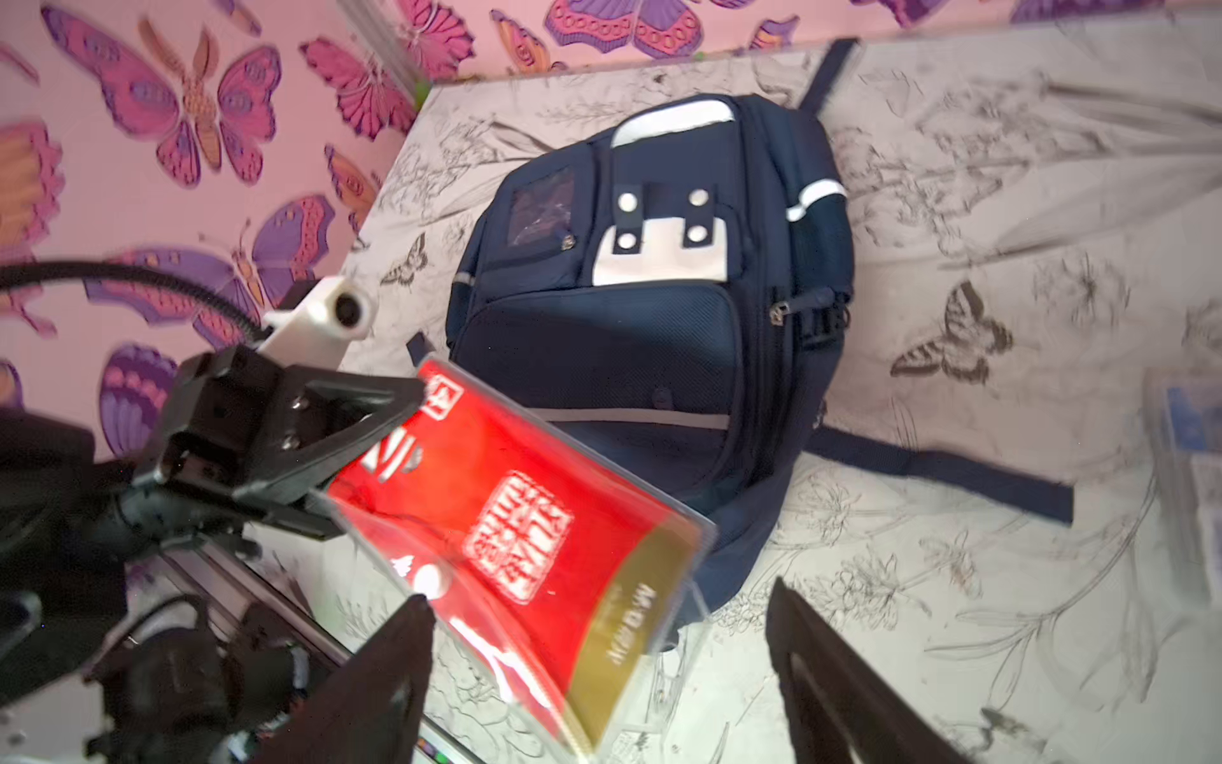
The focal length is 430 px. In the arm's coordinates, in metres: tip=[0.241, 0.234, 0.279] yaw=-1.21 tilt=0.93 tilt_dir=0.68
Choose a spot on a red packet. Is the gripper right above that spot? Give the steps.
Red packet: pixel (463, 475)
Spot straight below the gripper: (668, 604)
Gap right in the image ≈ -0.087 m
Gap up in the image ≈ 0.045 m
Image right, in the arm's axes = (cos(yaw), sin(yaw)) = (cos(-1.21), sin(-1.21)) = (0.353, -0.936)
Image up, in the arm's axes = (-sin(yaw), cos(yaw)) = (0.936, 0.353)
Move = gap right × image right + gap up × image up = -0.087 × (0.353, -0.936) + 0.045 × (0.936, 0.353) = (0.011, 0.097) m
New position = tip + move = (0.241, 0.234) + (0.011, 0.097) = (0.252, 0.331) m
Length of the move = √(0.011² + 0.097²) = 0.098 m
Lined up (within 0.02 m)? 0.098 ≥ 0.02, so no
